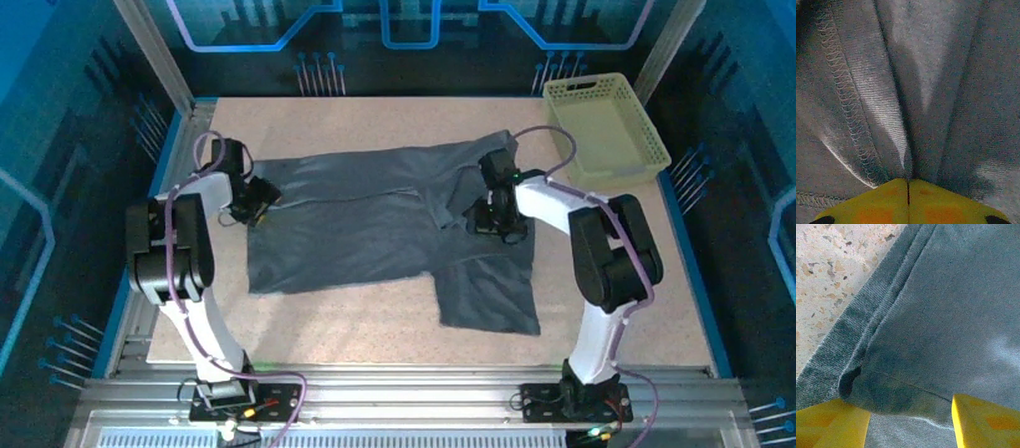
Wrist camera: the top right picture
To reach the fabric at (1013, 64), the hand has to go right.
The distance between the lens and the fabric at (1013, 64) is 8 centimeters.
To line the gripper up with the fabric at (1013, 64) in its own frame, it must move 5 centimeters up.
